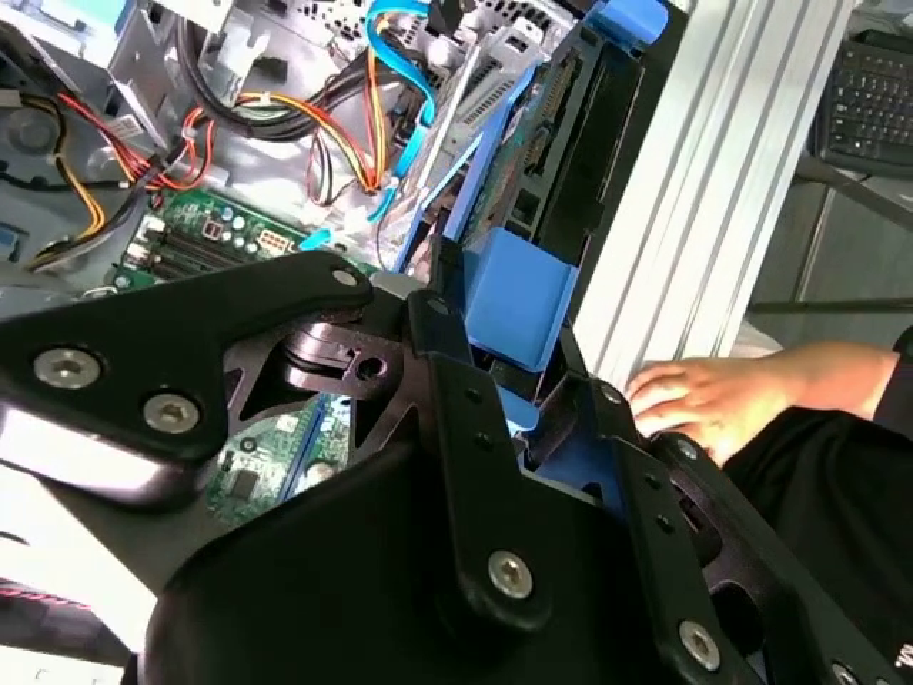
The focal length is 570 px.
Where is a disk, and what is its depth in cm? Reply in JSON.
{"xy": [518, 307], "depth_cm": 14.2}
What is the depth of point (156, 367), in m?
0.071
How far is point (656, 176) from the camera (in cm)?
53.3
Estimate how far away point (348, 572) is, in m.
0.063
